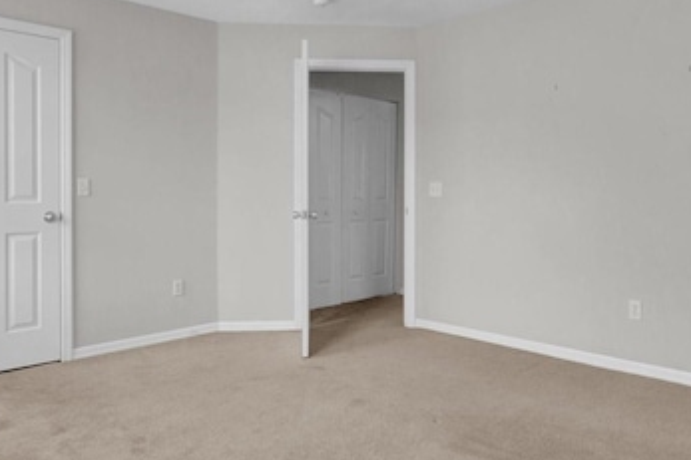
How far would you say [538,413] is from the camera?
9.86 ft

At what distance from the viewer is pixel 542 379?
3545mm

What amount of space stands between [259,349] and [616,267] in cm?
245

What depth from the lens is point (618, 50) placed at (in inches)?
143

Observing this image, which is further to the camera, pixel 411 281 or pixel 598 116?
pixel 411 281

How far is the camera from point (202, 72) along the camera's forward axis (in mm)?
4544

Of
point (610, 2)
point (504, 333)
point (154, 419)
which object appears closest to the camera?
point (154, 419)

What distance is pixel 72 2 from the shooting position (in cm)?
386

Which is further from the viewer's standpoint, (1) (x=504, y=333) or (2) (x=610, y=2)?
(1) (x=504, y=333)

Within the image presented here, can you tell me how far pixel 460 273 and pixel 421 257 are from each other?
0.39 metres

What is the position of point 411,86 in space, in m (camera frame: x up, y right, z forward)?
(1.19, 0.55, 4.74)

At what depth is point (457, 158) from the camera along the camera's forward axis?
14.9ft

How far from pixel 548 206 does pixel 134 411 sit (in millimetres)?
2873

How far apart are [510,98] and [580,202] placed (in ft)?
3.03

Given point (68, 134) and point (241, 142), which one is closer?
point (68, 134)

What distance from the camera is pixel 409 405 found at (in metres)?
3.10

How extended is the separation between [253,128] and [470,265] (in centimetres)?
203

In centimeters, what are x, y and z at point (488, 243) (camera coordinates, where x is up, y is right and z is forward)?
(-9, 108, 439)

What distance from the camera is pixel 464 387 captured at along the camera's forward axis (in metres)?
3.39

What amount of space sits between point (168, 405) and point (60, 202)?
5.40 feet

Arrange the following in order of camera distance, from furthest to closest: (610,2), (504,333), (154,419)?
(504,333) → (610,2) → (154,419)

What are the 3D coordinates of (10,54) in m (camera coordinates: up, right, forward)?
(1.10, -2.09, 3.60)

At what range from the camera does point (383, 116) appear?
20.2 ft
